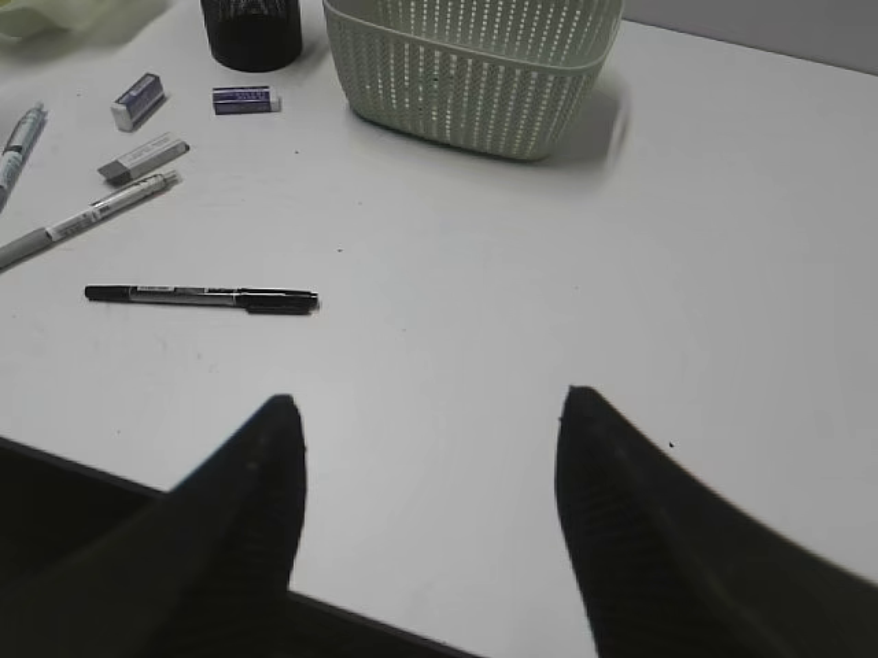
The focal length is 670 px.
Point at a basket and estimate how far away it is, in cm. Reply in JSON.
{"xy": [467, 70], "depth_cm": 45.1}
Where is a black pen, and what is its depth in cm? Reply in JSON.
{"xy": [200, 294], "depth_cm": 40.7}
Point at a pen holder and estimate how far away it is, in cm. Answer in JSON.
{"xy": [250, 28], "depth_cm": 53.1}
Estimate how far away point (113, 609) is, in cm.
6.1
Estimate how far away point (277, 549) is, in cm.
10.2
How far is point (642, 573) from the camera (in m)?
0.08
